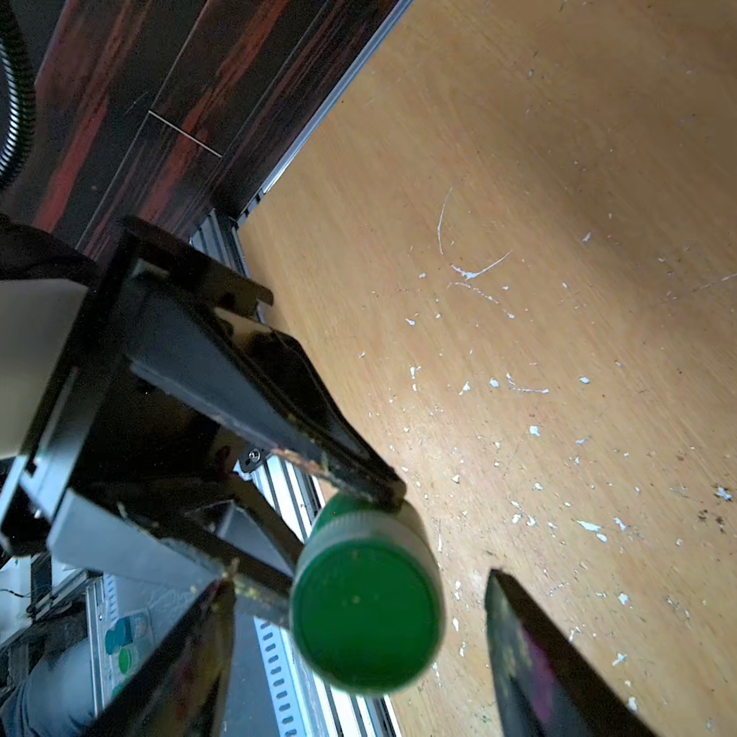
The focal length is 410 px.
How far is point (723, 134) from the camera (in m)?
0.28
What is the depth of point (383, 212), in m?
0.46
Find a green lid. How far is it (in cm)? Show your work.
Location: (364, 605)
Edges: (295, 582), (442, 613)
Apparent size = √((442 − 295)² + (613 − 582)²) = 150 px
Actual size ≈ 3.0 cm
Depth = focal length × actual size ÷ apparent size = 410 × 3.0 ÷ 150 = 8.2 cm
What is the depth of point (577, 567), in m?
0.30
